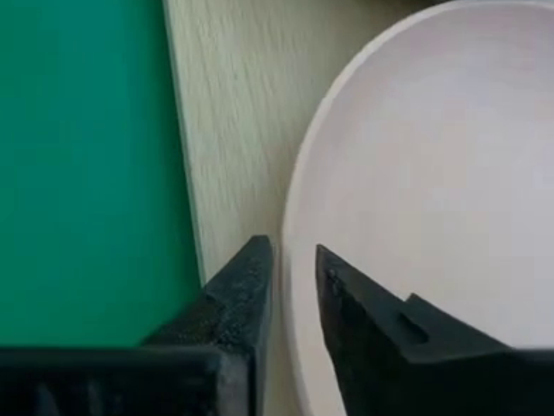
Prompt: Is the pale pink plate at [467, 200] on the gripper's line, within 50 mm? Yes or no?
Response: no

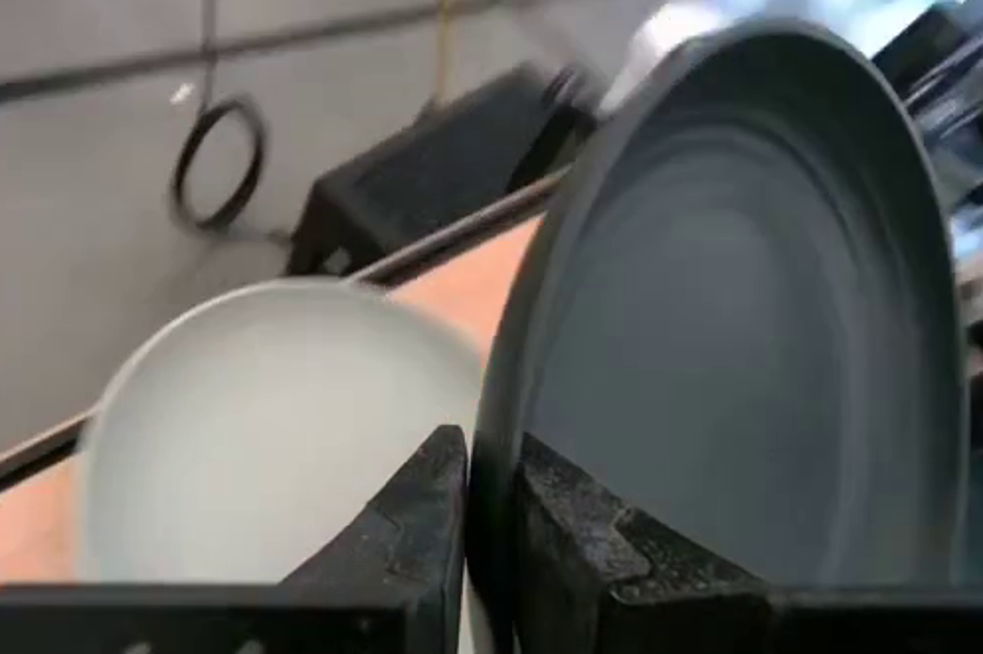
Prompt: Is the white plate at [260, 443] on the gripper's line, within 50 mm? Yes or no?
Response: no

